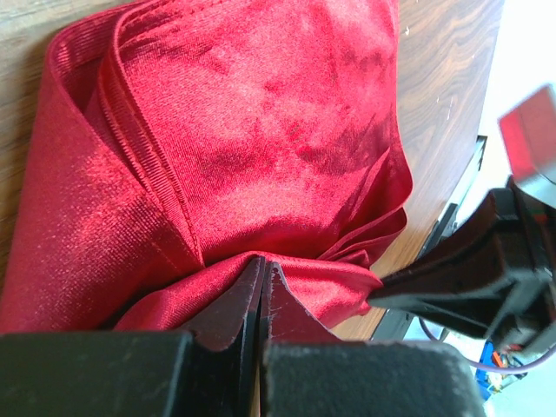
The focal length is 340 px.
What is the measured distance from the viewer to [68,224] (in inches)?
2.86

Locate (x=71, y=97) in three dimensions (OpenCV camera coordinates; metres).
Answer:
(-0.047, -0.025, 0.074)

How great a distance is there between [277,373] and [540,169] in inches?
5.22

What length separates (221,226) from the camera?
124mm

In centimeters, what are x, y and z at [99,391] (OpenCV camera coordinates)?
(-1.7, 1.6, 3.0)

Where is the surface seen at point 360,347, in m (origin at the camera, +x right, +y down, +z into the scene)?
(0.008, 0.013, 0.033)

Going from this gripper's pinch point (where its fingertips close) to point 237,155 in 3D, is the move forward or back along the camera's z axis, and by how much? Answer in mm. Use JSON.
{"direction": "back", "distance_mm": 24}

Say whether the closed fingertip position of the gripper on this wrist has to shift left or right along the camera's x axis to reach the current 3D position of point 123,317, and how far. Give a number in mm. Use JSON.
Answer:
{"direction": "left", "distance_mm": 37}

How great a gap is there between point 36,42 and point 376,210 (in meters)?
0.213

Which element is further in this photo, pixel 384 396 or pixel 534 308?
pixel 534 308

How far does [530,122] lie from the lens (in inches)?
5.15

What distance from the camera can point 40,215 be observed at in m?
0.071

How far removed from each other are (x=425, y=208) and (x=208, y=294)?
0.351 metres

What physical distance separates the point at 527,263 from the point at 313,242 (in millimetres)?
101

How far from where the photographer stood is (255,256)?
0.463ft

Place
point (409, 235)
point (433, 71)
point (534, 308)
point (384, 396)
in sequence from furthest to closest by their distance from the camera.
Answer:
point (409, 235) → point (433, 71) → point (534, 308) → point (384, 396)

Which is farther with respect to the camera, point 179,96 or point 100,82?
point 179,96

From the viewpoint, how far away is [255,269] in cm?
12.9

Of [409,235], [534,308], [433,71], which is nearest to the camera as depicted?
[534,308]

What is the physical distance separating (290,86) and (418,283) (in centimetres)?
14.8

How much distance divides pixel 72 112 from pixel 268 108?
7.7 centimetres

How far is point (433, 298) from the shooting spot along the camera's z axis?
20.5cm

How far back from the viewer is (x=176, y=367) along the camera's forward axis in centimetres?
3.4

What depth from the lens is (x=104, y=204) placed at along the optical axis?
0.076m

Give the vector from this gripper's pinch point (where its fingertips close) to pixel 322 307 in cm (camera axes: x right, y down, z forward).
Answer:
(3.0, 2.8, 3.7)

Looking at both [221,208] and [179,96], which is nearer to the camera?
[179,96]

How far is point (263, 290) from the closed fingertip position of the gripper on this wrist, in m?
0.042
